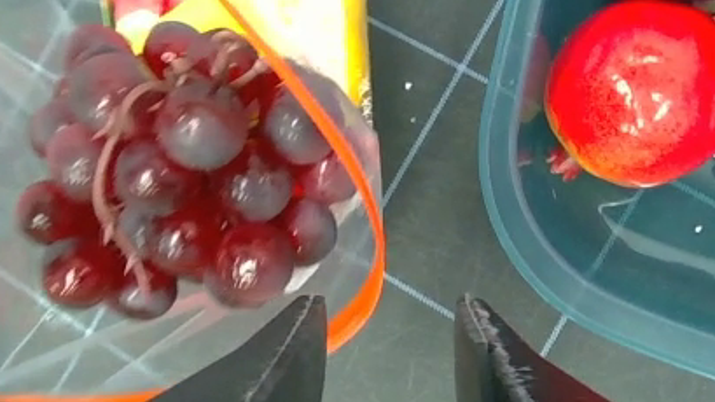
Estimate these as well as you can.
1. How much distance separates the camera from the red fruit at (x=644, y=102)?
25.2 cm
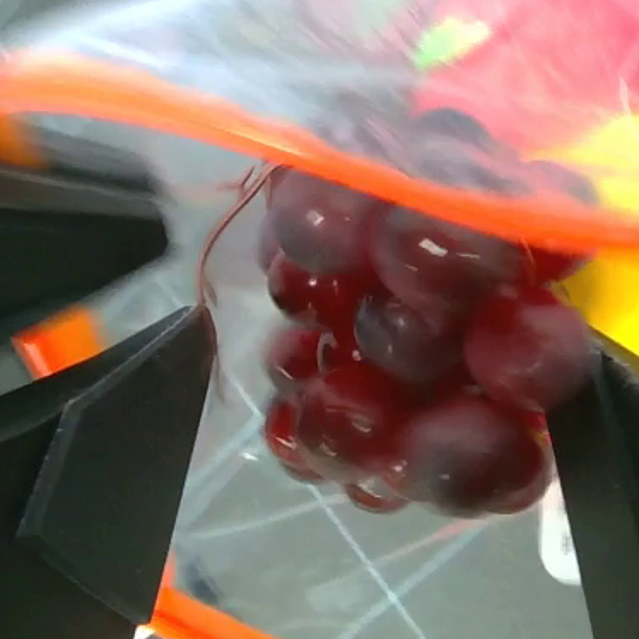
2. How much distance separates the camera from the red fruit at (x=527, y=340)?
10.2 cm
